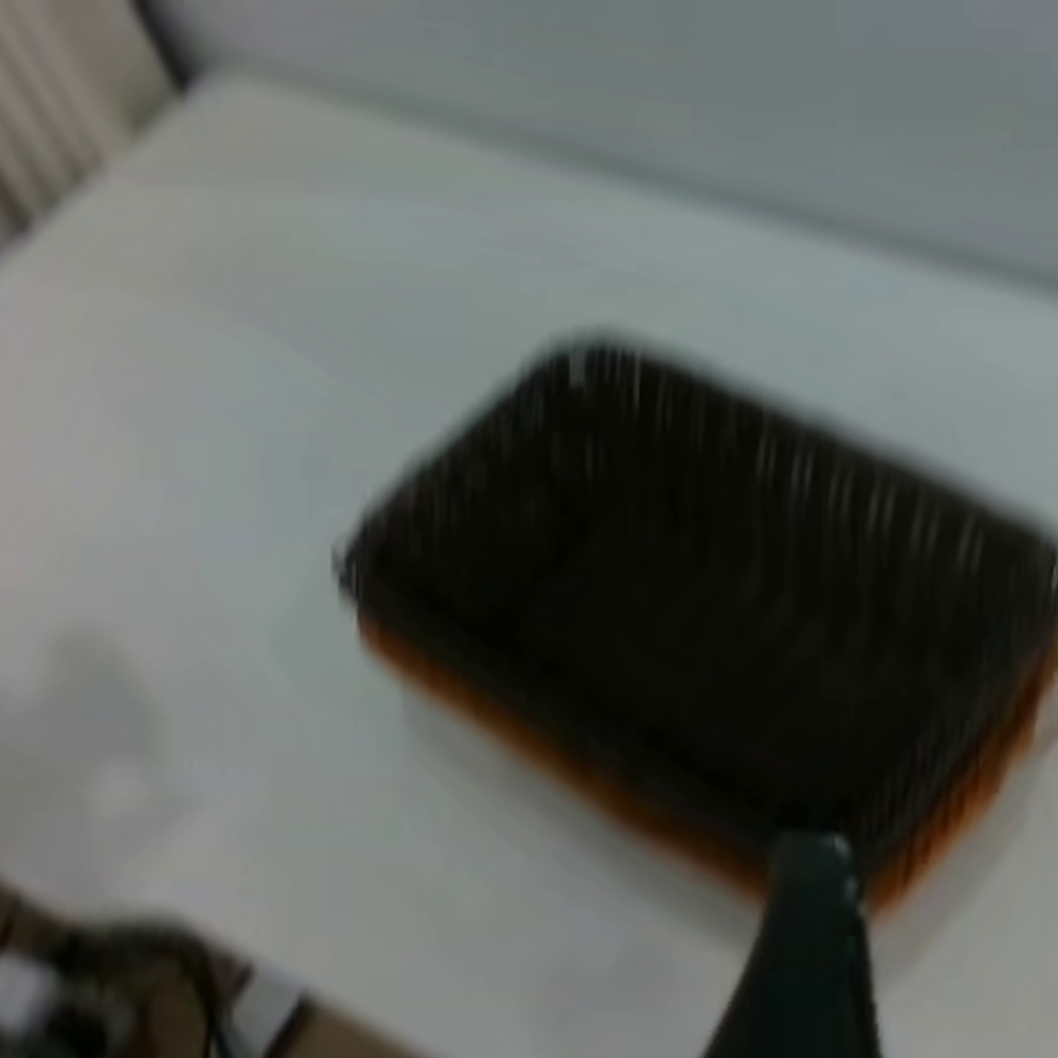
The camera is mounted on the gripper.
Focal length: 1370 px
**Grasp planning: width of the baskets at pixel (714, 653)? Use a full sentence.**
The breadth of the baskets at pixel (714, 653) is about 19.4 cm.

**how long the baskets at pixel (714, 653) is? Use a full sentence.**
Along its longest axis, the baskets at pixel (714, 653) measures 29.8 cm.

